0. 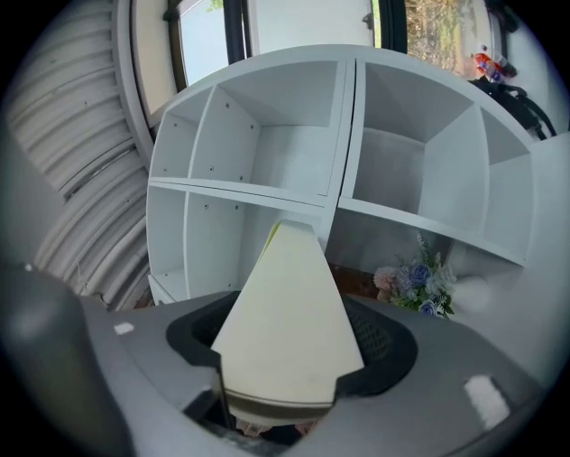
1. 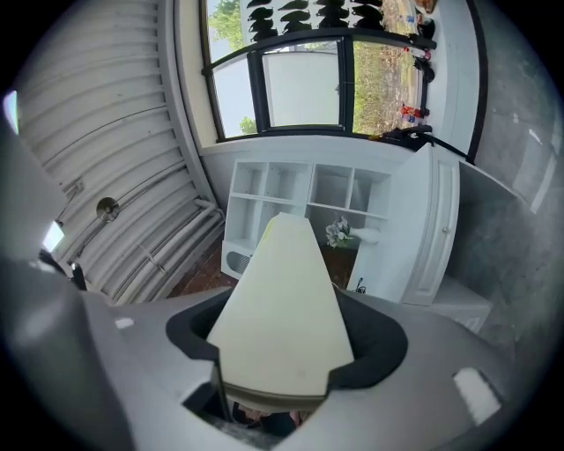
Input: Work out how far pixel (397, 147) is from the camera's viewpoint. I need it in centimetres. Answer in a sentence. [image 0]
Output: The photo places pixel (397, 147) at a depth of 32.2 cm.
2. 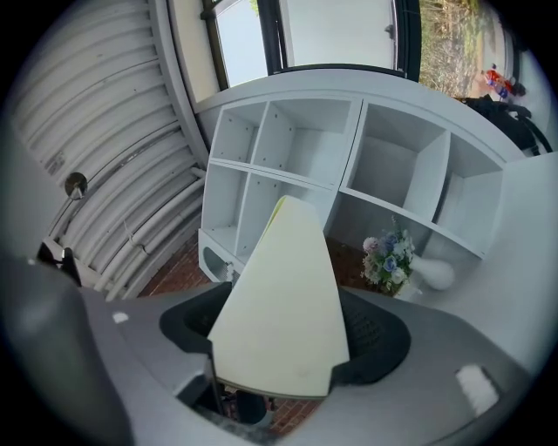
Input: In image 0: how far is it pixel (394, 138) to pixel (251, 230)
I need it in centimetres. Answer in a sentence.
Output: The 3D distance between pixel (394, 138) and pixel (251, 230) comes to 57.9 cm.
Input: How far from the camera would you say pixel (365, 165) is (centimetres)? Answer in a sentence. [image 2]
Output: From the lens, pixel (365, 165) is about 53.3 cm away.
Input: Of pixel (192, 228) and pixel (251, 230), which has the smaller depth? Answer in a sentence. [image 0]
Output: In the depth comparison of pixel (192, 228) and pixel (251, 230), the closer one is pixel (192, 228).
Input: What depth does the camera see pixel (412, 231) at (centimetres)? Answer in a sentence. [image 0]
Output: The estimated depth of pixel (412, 231) from the camera is 51.8 cm.
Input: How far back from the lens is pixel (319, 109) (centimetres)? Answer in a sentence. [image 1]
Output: The range from the camera to pixel (319, 109) is 94.7 cm.
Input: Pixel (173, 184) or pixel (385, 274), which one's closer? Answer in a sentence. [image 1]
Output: Measured from the camera, the closer of pixel (385, 274) and pixel (173, 184) is pixel (385, 274).
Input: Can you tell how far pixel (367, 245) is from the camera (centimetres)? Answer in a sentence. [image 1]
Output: The estimated depth of pixel (367, 245) from the camera is 84.8 cm.
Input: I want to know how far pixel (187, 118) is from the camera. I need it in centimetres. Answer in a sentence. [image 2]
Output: Pixel (187, 118) appears at a camera distance of 88.1 cm.
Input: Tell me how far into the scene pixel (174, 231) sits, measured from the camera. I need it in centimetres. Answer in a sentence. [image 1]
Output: The camera sees pixel (174, 231) at a depth of 142.5 cm.
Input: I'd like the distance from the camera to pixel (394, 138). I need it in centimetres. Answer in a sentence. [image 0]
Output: The distance from the camera to pixel (394, 138) is 30.8 cm.
